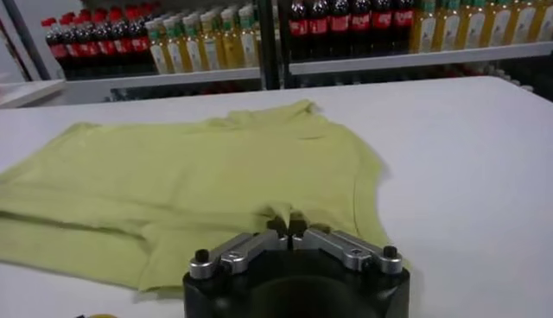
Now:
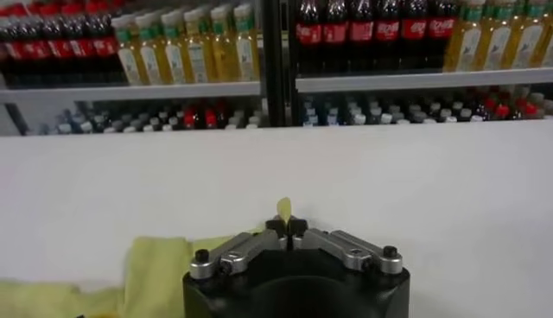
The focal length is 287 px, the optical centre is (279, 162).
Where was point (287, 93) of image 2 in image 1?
[281, 76]
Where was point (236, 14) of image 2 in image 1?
[240, 14]
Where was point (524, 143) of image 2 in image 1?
[407, 93]
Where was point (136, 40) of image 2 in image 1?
[163, 38]
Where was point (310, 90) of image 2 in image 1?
[301, 72]
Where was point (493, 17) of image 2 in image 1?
[445, 8]
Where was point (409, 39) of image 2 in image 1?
[378, 28]
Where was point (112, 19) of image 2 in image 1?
[146, 22]
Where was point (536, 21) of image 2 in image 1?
[480, 9]
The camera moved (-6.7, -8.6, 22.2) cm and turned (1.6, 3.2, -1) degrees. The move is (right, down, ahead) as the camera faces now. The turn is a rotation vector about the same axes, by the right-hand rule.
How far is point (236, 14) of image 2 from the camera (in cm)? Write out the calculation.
Same point in image 1: (240, 14)
Lens distortion: small
Without the rotation = (240, 14) rotated by (-1.6, -3.2, 1) degrees = (227, 22)
Shift in x = 227 - 236 = -9 px, too small to triangulate
Estimated depth ≈ 79.8 cm
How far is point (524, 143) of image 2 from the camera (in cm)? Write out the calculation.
Same point in image 1: (407, 93)
Lens distortion: small
Without the rotation = (407, 93) rotated by (-1.6, -3.2, 1) degrees = (389, 105)
Shift in x = 389 - 524 = -135 px
Pixels from centre = 389 - 279 = 110 px
Depth = (focal length · move right - pixels from centre · move ahead) / shift = (287 · (-6.7) - 110 · 22.2) / (-135) = (-1922.9 - 2442) / (-135) = -4364.9 / (-135) = 32.3 cm
